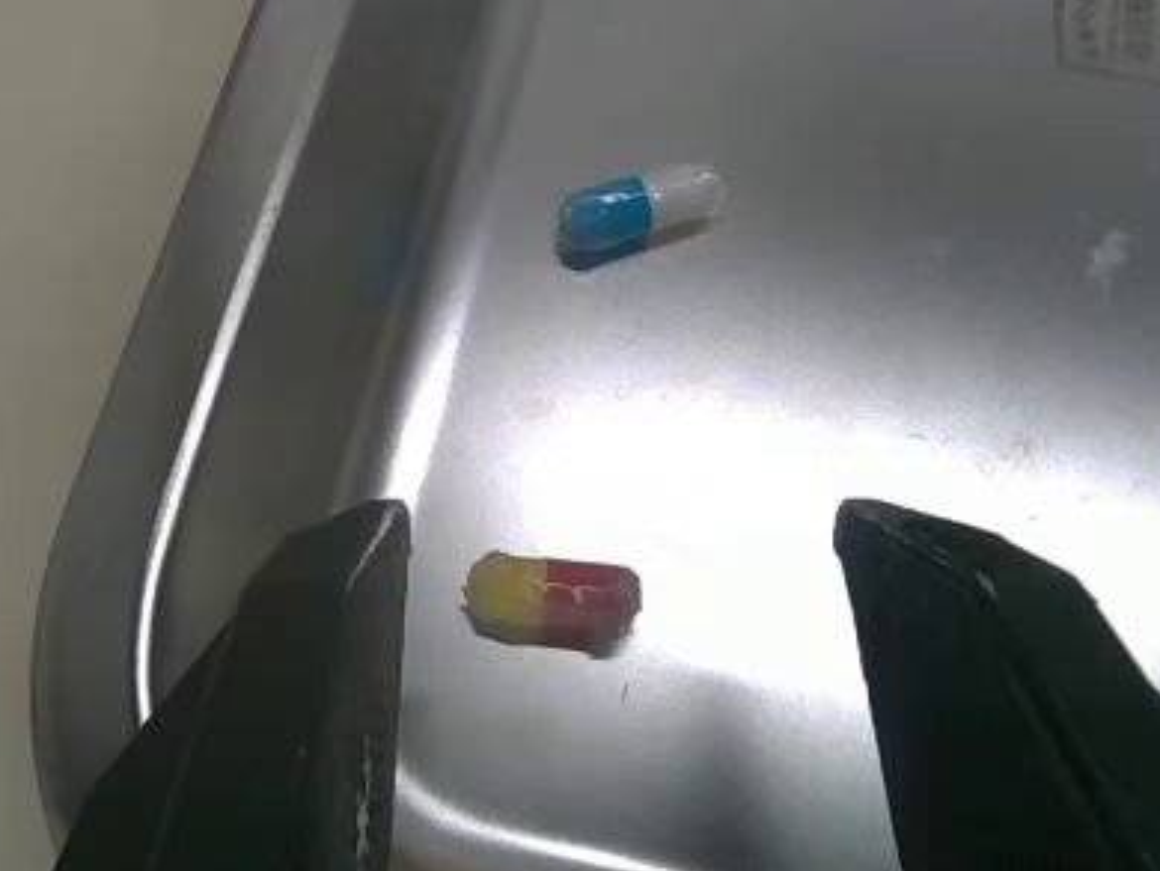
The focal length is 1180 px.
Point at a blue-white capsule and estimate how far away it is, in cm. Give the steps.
Pixel: (620, 215)
Edge pixels: (557, 231), (723, 186)
Span in the image = sqrt((723 - 557)**2 + (231 - 186)**2) = 172 px
True span ~ 2.3 cm
Distance = focal length * true span / span in the image = 1180 * 2.3 / 172 = 15.8 cm
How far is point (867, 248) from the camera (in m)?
0.16
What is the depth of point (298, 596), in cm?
7.6
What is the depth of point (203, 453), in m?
0.12
